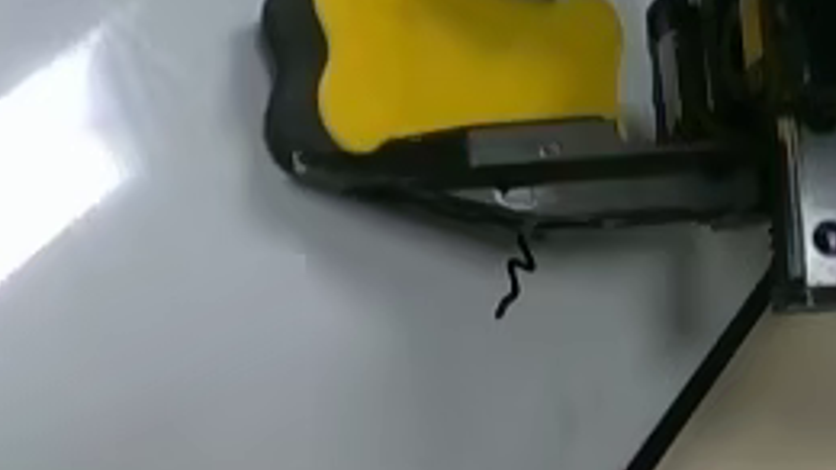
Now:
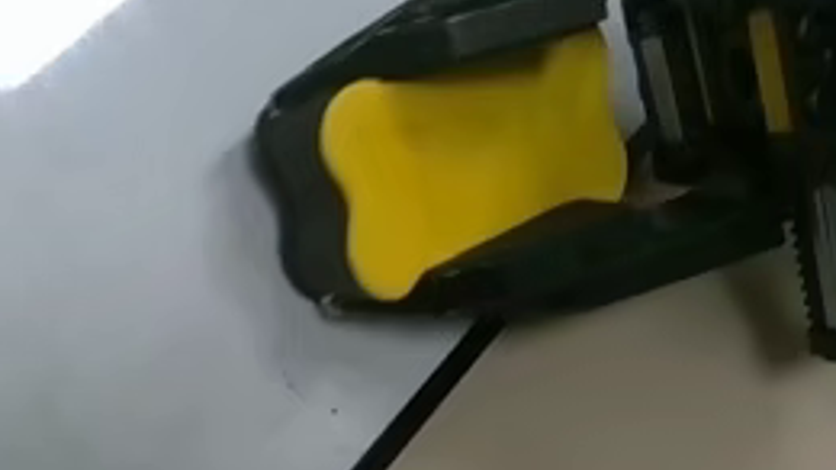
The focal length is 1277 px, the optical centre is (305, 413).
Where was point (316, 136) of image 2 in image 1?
moved
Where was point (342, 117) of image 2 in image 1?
moved
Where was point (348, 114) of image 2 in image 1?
moved
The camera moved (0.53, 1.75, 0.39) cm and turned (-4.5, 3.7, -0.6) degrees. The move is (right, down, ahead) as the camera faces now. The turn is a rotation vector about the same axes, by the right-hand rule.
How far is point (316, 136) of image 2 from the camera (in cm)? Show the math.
In image 1: it moved, so can't triangulate
Depth by eye ≈ 18.8 cm
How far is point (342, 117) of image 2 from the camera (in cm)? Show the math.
In image 1: it moved, so can't triangulate
Depth by eye ≈ 18.8 cm
